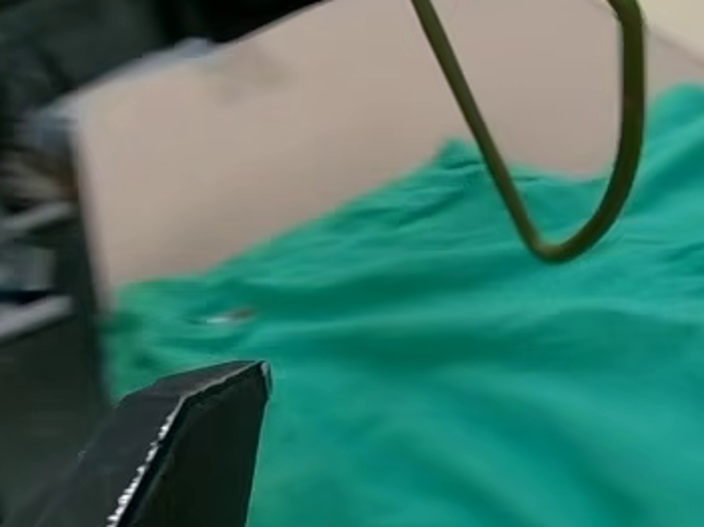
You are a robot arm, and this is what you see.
Give me the depth of the spot at <410, 415>. Give it in millimeters. No need to be exact. Return JSON.
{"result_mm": 308}
Camera distance of the spot at <620, 471>, in millimeters? No need to be exact. Return JSON.
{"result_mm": 254}
How far is the spot at <534, 363> from me, looking through this camera, in millimeters? No need to be exact. Return JSON.
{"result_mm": 306}
Depth comparison between the spot at <646, 337> and the spot at <235, 429>: which is farther? Return JSON.
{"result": "spot at <646, 337>"}
What is the distance between the camera and the spot at <277, 325>, in millimeters? No need to be exact. Return JSON.
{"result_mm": 379}
What's the depth of the spot at <584, 405> in this frame, in millimeters? No need to be exact. Return JSON.
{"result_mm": 280}
